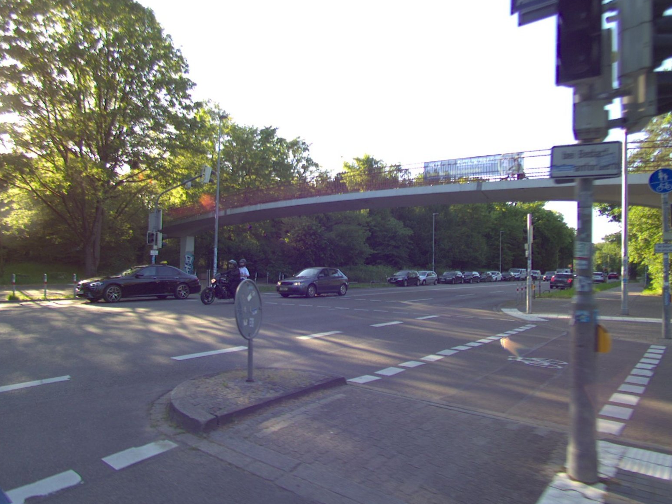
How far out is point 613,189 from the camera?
19269 millimetres

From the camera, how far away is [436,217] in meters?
63.4

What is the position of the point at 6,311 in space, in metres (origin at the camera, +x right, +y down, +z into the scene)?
(-8.69, 1.52, 10.94)

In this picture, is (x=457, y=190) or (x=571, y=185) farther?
(x=457, y=190)

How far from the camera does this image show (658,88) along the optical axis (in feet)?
9.01

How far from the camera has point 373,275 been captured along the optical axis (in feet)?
145

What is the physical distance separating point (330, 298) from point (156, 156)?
1422 cm

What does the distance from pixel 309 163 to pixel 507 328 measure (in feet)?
204

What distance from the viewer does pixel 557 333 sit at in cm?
1095

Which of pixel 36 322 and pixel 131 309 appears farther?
pixel 131 309

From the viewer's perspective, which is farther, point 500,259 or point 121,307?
point 500,259

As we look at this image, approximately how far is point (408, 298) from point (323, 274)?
159 inches

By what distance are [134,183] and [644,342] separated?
33.7m

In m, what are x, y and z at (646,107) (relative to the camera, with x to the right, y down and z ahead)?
(1.93, -0.88, 2.81)

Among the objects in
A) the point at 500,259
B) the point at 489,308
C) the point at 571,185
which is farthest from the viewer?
the point at 500,259

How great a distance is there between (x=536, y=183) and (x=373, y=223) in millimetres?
33072

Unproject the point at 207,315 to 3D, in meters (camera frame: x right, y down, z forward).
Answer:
(-3.52, 1.68, 11.64)

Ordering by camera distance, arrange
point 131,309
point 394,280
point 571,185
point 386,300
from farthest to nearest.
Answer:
1. point 394,280
2. point 571,185
3. point 386,300
4. point 131,309

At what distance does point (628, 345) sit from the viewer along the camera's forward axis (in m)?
9.32

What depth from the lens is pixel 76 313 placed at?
10.7m

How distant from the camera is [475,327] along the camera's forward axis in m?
11.5

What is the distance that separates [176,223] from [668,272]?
3589cm

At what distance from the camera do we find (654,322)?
1262cm
